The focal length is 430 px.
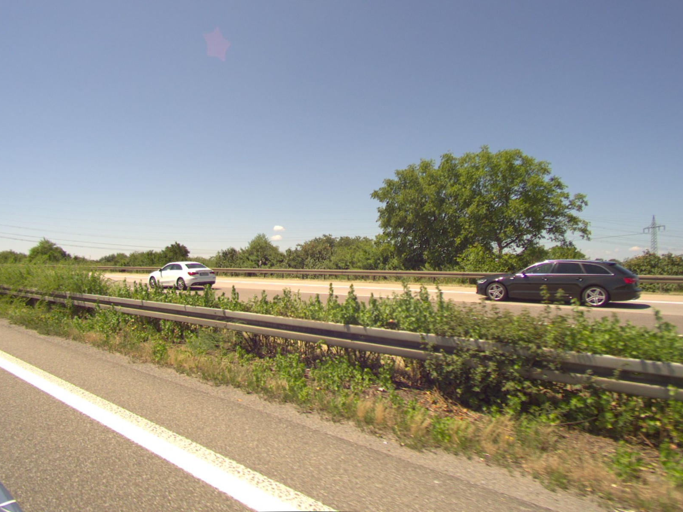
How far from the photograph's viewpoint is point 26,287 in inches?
487

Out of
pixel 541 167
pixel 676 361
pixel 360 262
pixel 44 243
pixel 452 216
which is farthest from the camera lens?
pixel 44 243

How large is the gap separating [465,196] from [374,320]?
16.9 m

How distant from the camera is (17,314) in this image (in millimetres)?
10377

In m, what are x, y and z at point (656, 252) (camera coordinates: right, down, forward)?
(14.68, -0.15, 21.07)

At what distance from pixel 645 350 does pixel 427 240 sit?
24995 mm

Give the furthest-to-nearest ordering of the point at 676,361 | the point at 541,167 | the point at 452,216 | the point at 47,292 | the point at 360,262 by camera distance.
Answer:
the point at 360,262 > the point at 452,216 > the point at 541,167 > the point at 47,292 > the point at 676,361

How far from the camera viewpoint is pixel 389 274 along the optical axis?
2582 centimetres

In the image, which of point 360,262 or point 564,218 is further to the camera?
point 360,262

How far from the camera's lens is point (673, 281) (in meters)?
12.6

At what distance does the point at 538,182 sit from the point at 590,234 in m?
4.72

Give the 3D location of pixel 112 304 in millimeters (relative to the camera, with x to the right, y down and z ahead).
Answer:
(-4975, 1032, 8937)

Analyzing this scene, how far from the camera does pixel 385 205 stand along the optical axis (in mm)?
28004

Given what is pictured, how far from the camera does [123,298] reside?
8.94 meters

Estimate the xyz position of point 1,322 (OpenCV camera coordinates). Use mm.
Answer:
(-8550, 1622, 10112)

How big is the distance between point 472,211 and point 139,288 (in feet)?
66.7

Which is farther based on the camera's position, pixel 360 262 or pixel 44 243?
pixel 44 243

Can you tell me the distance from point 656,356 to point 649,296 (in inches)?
447

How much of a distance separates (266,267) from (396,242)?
1258 cm

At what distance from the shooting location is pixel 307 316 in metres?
11.8

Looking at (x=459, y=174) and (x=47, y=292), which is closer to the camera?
(x=47, y=292)

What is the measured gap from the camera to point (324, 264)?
32985 millimetres

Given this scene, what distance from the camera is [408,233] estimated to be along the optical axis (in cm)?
2881
